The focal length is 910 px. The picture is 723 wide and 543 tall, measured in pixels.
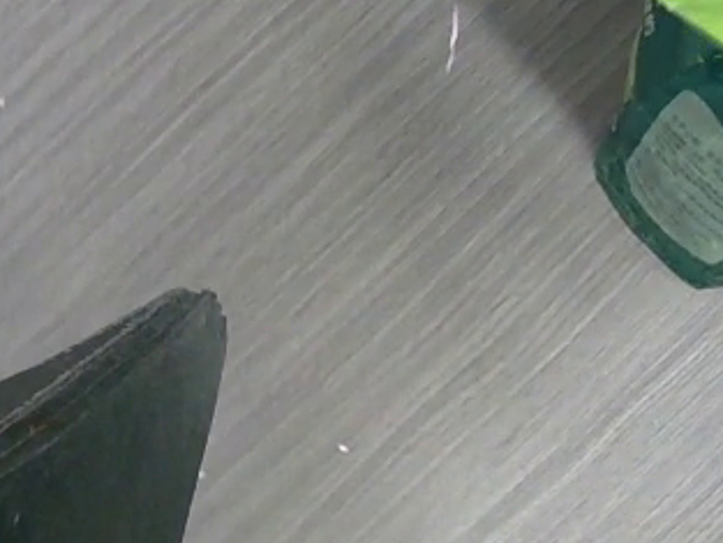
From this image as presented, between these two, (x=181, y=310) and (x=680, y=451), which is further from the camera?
(x=680, y=451)

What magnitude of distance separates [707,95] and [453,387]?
0.16 meters

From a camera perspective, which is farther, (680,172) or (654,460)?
(654,460)

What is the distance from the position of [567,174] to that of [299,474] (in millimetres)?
152

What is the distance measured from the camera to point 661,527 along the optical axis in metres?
0.33

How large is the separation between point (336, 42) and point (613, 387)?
0.548ft

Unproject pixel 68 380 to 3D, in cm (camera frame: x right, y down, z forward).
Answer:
(-3.2, 1.2, 10.9)

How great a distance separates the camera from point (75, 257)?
0.37 meters

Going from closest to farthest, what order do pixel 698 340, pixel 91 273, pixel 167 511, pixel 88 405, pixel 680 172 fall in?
pixel 88 405, pixel 167 511, pixel 680 172, pixel 698 340, pixel 91 273

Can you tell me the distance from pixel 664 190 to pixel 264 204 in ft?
0.50

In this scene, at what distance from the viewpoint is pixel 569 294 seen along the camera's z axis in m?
0.34

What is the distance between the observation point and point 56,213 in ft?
1.21

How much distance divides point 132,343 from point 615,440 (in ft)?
0.83

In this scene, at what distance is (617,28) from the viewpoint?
0.33 m

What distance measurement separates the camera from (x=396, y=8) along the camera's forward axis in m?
0.34

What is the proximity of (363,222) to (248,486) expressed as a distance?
10.9cm

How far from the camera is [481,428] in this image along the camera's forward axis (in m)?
0.34

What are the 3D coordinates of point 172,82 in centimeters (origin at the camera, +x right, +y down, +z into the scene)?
(-7.1, -7.3, 35.7)

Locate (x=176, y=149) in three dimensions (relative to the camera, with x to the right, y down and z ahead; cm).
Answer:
(-6.9, -4.7, 35.9)

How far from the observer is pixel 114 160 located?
363 millimetres

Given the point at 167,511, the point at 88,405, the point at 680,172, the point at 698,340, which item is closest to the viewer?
the point at 88,405

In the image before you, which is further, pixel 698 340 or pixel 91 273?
pixel 91 273

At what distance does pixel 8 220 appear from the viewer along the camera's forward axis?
1.220 feet
